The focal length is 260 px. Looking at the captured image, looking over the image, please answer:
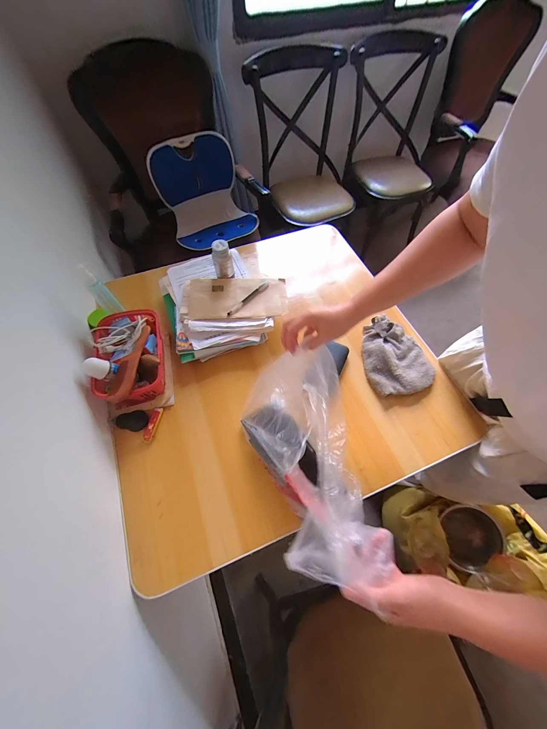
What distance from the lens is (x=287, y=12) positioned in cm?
106.9

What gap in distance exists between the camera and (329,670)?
1.817 feet

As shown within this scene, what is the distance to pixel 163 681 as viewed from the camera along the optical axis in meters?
0.51

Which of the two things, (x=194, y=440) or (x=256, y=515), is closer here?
(x=256, y=515)

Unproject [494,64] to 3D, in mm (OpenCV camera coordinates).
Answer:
(1122, -1524, 1338)

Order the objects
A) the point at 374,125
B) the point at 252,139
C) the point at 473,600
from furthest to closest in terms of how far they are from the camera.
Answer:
the point at 374,125
the point at 252,139
the point at 473,600

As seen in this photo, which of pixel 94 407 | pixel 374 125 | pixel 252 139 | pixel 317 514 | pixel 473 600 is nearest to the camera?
pixel 473 600

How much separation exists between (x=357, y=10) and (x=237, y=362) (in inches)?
65.39

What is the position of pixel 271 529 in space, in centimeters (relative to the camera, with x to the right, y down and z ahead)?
(-0.4, 32.0, 51.1)

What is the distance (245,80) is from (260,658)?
2102mm

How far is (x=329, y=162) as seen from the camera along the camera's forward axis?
4.573 ft

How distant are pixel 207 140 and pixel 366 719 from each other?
5.673 feet

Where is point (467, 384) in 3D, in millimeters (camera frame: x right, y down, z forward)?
(427, 44, 578)

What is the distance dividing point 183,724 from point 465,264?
0.89 metres

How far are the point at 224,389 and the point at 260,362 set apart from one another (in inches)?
4.45

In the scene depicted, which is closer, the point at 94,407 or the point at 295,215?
the point at 94,407

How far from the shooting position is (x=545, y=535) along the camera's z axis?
29.12 inches

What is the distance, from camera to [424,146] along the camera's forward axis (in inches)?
58.39

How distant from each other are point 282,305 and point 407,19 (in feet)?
5.09

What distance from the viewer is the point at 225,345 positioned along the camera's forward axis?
64.1 centimetres

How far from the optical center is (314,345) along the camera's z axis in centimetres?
48.1

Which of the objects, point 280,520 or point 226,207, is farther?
point 226,207

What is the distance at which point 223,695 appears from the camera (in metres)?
0.64
